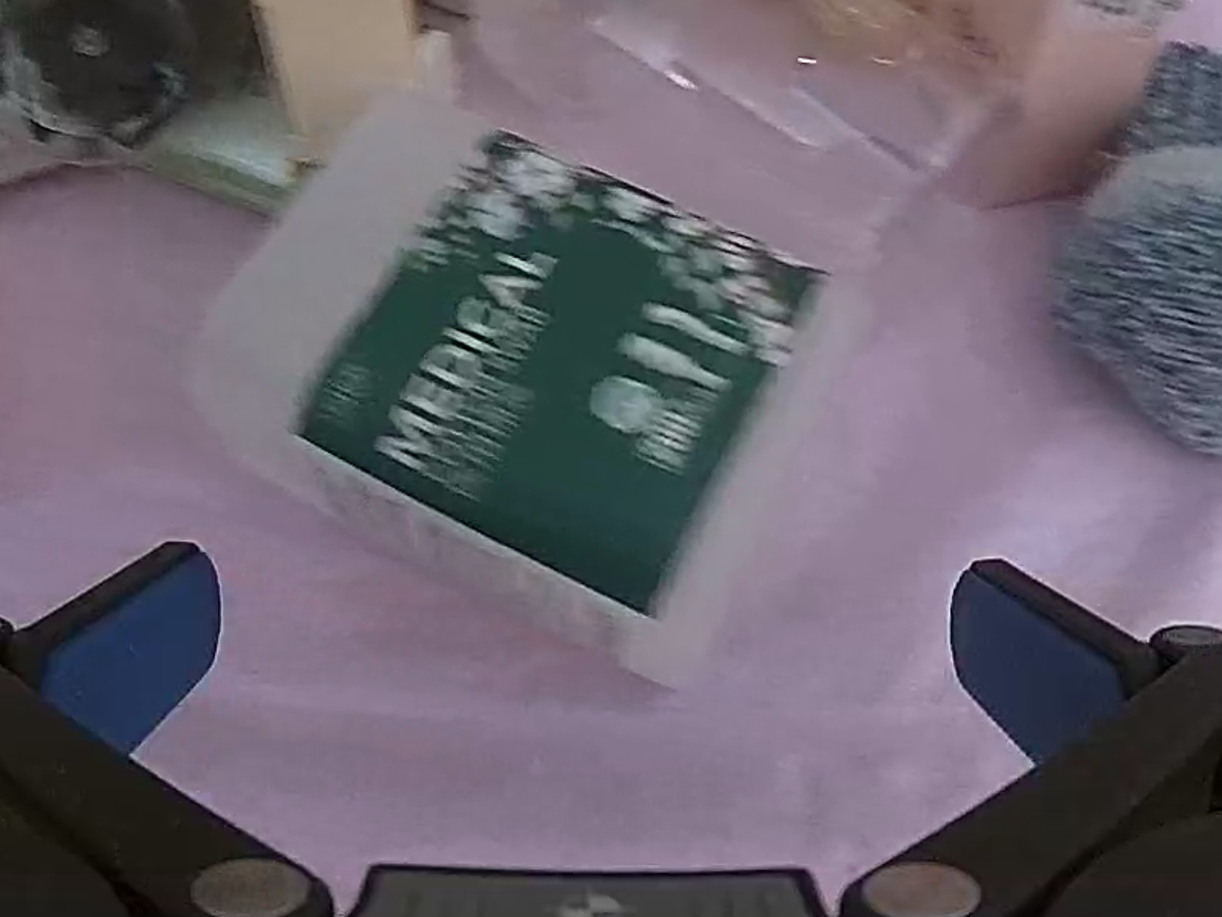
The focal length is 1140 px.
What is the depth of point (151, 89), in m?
0.188
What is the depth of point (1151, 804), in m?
0.064
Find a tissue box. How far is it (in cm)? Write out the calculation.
Position in the image: (554, 385)
Endpoints: (424, 569), (614, 177)
Size in pixels = √((614 − 424)² + (569 − 177)²) = 436 px
True size ≈ 6.1 cm
Distance from the camera = focal length × true size / size in pixels = 1140 × 6.1 / 436 = 15.9 cm
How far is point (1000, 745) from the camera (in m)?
0.155
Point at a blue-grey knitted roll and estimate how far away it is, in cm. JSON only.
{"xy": [1216, 275], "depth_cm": 15.4}
